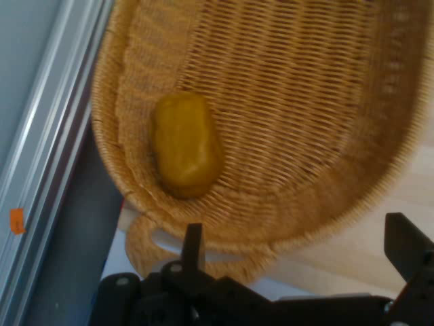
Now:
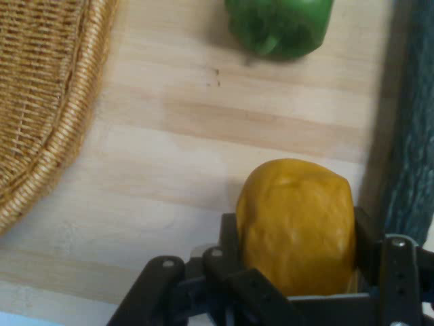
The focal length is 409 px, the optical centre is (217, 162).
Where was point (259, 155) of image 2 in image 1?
out of view
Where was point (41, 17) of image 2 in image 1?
[340, 55]
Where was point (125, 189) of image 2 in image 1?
[412, 196]
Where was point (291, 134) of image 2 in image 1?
out of view
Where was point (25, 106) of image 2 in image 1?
[326, 124]
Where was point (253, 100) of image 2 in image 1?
out of view
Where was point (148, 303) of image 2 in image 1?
on the gripper
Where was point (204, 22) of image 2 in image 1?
out of view
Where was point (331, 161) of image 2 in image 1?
out of view
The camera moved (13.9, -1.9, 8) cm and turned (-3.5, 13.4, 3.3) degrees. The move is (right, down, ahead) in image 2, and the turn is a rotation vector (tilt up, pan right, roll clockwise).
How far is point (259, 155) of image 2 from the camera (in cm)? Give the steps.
Match in image 1: out of view, so can't triangulate
Depth by eye ≈ 28.0 cm
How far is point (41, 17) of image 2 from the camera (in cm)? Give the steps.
Match in image 1: (340, 55)
Lens distortion: small
Corrected for the turn = (340, 55) rotated by (3.5, -13.4, -3.3) degrees = (235, 28)
Parallax in x = 235 − 41 = 194 px
Pixels from centre = 235 − 217 = 18 px
Depth = (focal length × move right − pixels from centre × move ahead) / parallax = (409 × 13.9 − 18 × 8) / 194 = (5685.1 − 144) / 194 = 5541.1 / 194 = 28.6 cm
